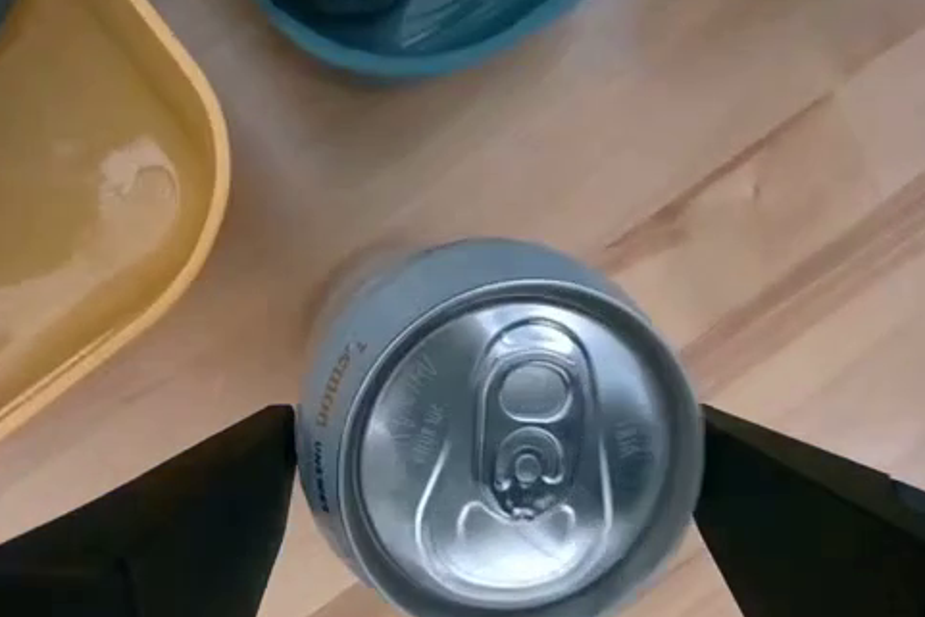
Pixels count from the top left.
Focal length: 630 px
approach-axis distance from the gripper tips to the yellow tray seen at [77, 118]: 0.093 meters
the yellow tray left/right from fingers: 0.112 meters to the left
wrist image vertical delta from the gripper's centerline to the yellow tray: 0.051 meters up
